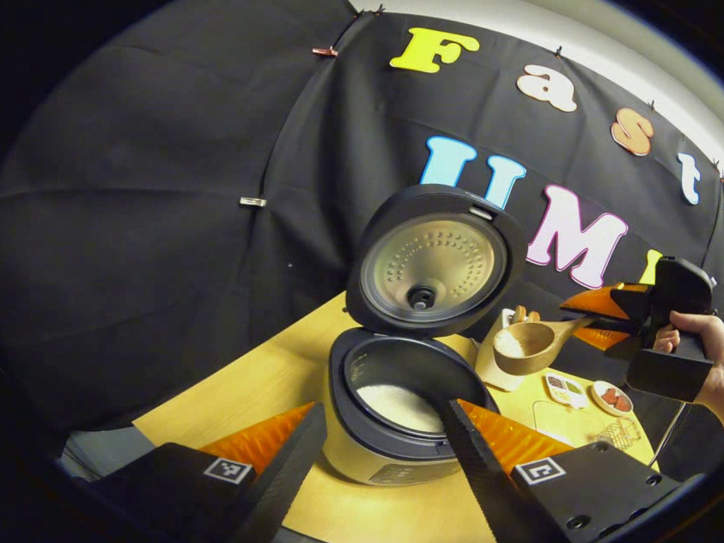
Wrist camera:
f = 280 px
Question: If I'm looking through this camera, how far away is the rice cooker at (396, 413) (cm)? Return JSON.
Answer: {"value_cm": 35.6}

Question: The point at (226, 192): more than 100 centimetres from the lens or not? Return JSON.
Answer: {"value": false}

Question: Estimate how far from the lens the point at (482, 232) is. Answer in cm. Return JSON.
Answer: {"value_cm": 31.1}

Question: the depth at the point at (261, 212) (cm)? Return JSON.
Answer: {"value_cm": 89.0}

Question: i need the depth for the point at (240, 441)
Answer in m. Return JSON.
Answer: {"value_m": 0.091}

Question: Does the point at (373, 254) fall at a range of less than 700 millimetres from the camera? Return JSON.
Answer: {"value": true}

